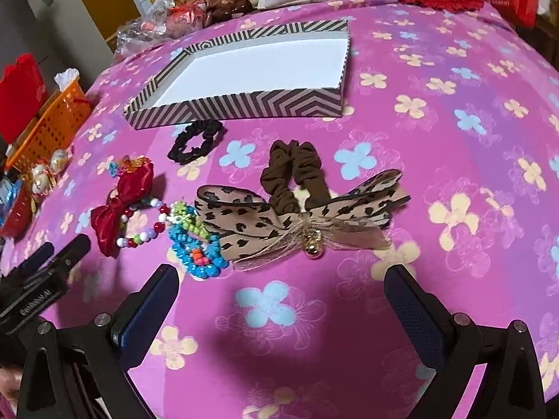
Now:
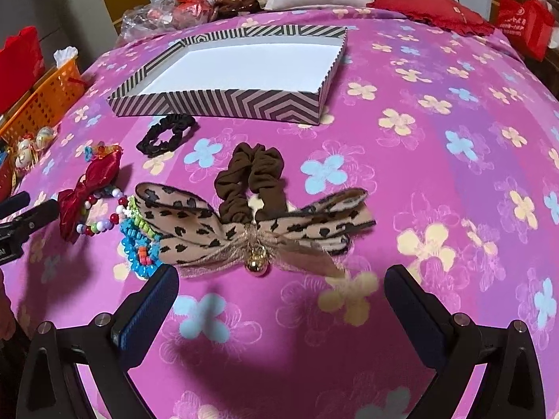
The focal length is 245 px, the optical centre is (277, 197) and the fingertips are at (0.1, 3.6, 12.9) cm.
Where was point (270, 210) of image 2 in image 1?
[316, 198]
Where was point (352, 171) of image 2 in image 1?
[380, 156]
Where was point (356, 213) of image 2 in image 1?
[393, 191]
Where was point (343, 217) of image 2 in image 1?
[383, 196]
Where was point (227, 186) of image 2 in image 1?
[273, 181]
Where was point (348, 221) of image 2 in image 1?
[387, 199]
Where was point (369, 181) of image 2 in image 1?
[396, 163]
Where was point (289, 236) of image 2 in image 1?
[340, 218]
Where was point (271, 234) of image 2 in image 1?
[323, 218]
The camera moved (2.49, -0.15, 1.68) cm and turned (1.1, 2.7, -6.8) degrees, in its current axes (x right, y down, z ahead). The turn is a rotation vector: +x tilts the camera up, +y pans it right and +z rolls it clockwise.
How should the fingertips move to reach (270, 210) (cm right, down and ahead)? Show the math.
Match in image 1: (316, 198)
Lens distortion: small
With the camera's turn undone = (316, 198) rotated by (-1.1, -2.7, 6.8) degrees = (304, 207)
Disparity in x = 304 − 270 = 34 px
Pixels from centre = 304 − 277 = 27 px
Depth = (focal length × move right − pixels from centre × move ahead) / disparity = (245 × 2.49 − 27 × 1.68) / 34 = (610.05 − 45.36) / 34 = 564.69 / 34 = 16.6 cm
Right of the camera = (x − centre x) × depth / focal length = (270 − 277) × 16.6 / 245 = -0.5 cm
Down from the camera = (y − centre y) × depth / focal length = (210 − 197) × 16.6 / 245 = 0.9 cm
Offset = (right, down, depth) − fingertips = (-0.5, 0.9, 16.6) − (0.1, 3.6, 12.9) = (-0.6, -2.7, 3.7) cm
If I closed now, would that point be between the fingertips? no
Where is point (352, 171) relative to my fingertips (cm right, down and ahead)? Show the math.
Match in image 1: (380, 156)
Lens distortion: too large to triangulate
Estimated depth ≈ 18.6 cm
Right of the camera ≈ 5.9 cm
Down from the camera ≈ -2.0 cm
Offset = (right, down, depth) − fingertips = (5.9, -2.0, 18.6) − (0.1, 3.6, 12.9) = (5.8, -5.6, 5.7) cm
If I closed now, would that point be between the fingertips? no
